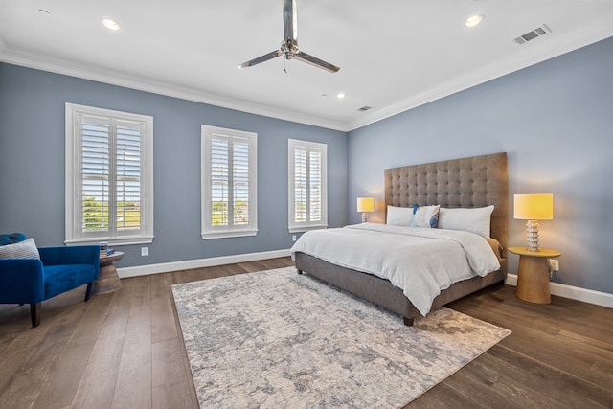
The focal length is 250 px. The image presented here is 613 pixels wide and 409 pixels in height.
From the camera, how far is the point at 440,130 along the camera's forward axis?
13.7ft

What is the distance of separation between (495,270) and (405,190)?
2003 mm

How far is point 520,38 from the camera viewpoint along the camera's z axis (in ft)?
9.39

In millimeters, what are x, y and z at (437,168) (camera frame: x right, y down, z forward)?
(2129, -593, 4117)

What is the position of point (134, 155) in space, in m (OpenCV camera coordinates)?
(-2.56, -0.73, 3.77)

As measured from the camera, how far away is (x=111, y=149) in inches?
142

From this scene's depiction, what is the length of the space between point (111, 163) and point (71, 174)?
1.52 feet

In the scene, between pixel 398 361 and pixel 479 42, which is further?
pixel 479 42

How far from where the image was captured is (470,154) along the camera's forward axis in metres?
3.77

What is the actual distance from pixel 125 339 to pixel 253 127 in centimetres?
377

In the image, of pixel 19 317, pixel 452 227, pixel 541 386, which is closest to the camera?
pixel 541 386

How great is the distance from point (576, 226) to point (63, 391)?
15.5 feet

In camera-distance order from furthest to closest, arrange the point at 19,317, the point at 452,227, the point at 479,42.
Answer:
the point at 452,227, the point at 479,42, the point at 19,317

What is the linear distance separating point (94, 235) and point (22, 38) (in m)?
2.40

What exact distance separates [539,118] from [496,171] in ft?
2.45

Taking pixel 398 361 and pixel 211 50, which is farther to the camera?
pixel 211 50

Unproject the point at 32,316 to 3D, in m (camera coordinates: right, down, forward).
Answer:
(-2.44, 1.00, 2.25)

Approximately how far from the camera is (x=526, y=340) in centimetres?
201

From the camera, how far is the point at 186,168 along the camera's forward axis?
13.6 feet

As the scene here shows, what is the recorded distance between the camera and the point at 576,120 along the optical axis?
2822mm

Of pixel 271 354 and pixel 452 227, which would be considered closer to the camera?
pixel 271 354

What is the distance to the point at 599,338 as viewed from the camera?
6.65 feet

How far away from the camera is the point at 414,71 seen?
11.8 feet
